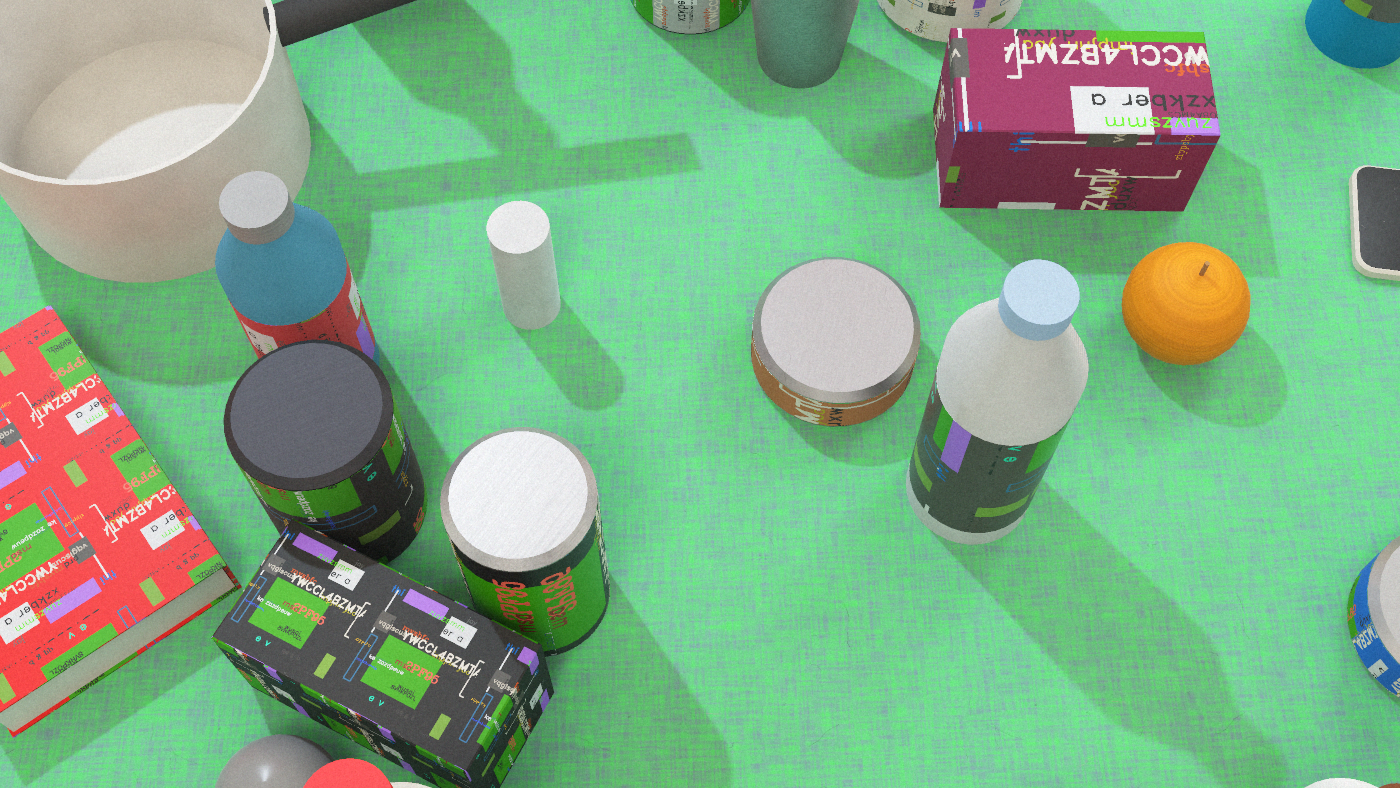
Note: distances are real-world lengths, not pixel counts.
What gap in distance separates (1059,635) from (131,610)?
43.7 centimetres

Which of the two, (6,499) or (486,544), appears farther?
(6,499)

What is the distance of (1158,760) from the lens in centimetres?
74.1

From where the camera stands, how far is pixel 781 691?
0.755m

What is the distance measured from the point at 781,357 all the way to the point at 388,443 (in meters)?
0.205

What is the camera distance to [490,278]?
0.858m

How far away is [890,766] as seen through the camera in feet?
2.426

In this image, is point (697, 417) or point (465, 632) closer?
point (465, 632)

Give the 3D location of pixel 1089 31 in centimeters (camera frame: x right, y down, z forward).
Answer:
(20.6, -19.2, 84.6)

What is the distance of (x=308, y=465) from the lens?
2.254ft

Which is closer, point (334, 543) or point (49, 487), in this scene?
point (334, 543)

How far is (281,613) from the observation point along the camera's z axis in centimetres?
69.6

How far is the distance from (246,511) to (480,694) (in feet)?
0.622

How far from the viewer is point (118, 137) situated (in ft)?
2.935

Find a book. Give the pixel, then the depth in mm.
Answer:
(83, 530), 758 mm

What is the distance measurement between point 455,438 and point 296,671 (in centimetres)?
16.9

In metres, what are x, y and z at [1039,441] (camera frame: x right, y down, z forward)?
(0.146, 0.020, 0.689)

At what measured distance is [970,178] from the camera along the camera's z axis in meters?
0.854

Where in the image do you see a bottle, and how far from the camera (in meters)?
[286, 270], 0.719 meters
